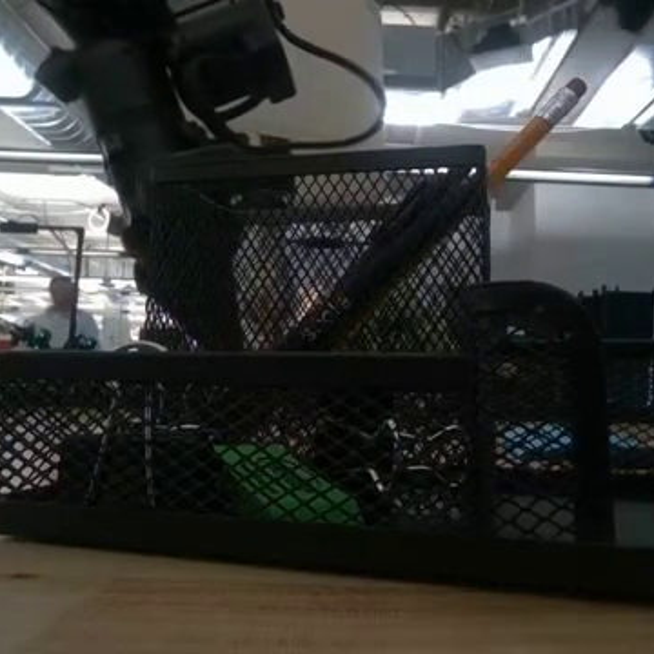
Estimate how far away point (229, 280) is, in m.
0.352
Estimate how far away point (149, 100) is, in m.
0.358
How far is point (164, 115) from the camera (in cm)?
36.1
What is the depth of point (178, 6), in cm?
37.8
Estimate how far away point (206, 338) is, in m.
0.386
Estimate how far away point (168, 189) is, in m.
0.286
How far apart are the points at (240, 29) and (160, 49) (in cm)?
6.4
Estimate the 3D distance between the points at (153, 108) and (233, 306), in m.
0.129
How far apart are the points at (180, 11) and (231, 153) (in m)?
0.145
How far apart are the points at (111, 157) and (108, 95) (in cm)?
3.7
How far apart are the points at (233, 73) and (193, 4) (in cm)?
5.7
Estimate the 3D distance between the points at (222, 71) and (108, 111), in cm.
7.2
